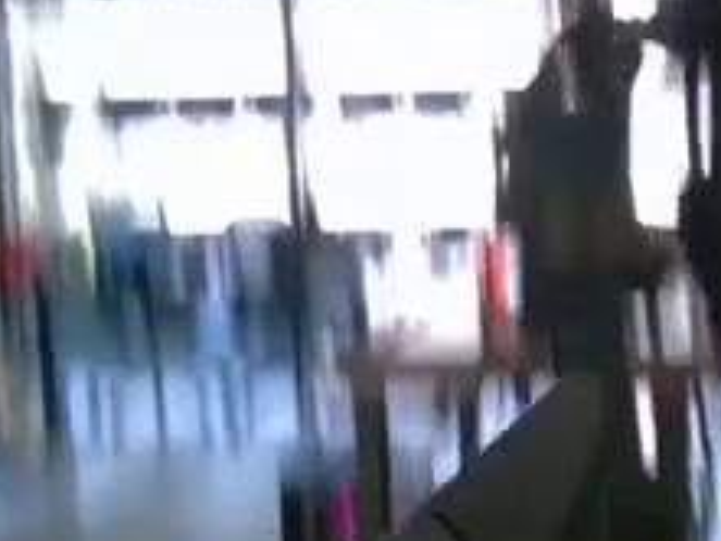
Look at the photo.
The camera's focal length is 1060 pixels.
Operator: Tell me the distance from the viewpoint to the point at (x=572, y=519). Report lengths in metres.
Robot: 0.07m.
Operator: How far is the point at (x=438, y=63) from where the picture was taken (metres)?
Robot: 3.93m.
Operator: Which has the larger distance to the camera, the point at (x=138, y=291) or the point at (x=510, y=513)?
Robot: The point at (x=138, y=291).
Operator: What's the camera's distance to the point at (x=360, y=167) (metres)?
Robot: 4.05m.
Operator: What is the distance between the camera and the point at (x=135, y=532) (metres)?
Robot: 3.81m.
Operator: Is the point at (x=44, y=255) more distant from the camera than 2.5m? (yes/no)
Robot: Yes.
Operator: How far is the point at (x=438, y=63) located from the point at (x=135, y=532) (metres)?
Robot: 1.94m.
